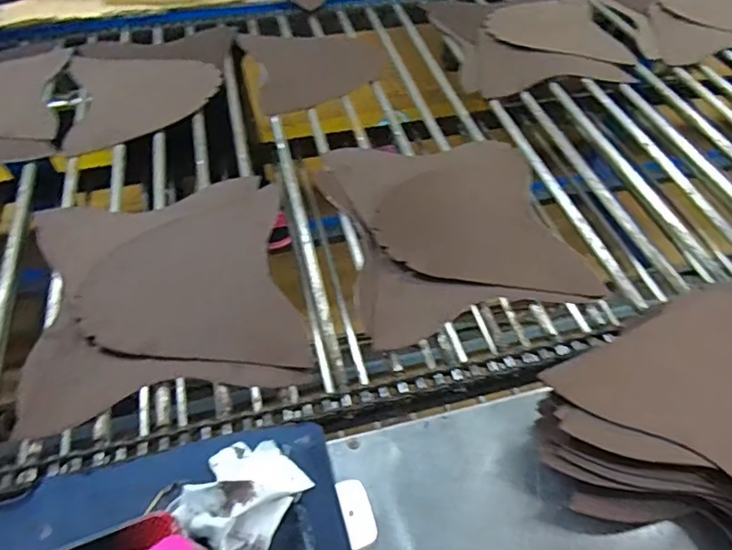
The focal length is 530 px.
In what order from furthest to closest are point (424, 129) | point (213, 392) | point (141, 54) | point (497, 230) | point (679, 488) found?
point (141, 54), point (424, 129), point (497, 230), point (213, 392), point (679, 488)

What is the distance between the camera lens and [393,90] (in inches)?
33.91

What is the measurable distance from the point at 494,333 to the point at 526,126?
39.5cm

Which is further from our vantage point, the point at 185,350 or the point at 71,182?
the point at 71,182

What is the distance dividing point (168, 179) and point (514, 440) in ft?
1.809

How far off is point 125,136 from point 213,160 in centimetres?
16.2

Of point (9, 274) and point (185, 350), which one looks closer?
point (185, 350)

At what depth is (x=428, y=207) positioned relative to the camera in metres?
0.682

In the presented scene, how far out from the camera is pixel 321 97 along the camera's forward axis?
2.752ft

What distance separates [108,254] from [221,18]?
0.593m

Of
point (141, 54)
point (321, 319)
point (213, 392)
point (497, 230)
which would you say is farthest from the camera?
point (141, 54)

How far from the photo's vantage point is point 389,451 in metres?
0.473

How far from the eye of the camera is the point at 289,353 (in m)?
0.551

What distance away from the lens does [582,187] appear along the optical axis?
718 millimetres

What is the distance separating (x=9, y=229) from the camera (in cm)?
64.0

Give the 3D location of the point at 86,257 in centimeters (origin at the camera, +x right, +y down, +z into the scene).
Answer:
(-32.7, -2.1, 62.5)

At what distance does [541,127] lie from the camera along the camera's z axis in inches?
31.94

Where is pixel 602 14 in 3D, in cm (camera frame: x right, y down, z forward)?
(45.4, -50.0, 102.6)

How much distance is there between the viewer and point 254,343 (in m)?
0.556

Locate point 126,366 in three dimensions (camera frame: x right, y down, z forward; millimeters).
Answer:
(-238, 91, 531)

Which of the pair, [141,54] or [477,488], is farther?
[141,54]

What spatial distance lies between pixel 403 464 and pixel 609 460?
0.168 meters

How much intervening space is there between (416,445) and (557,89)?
0.664 metres
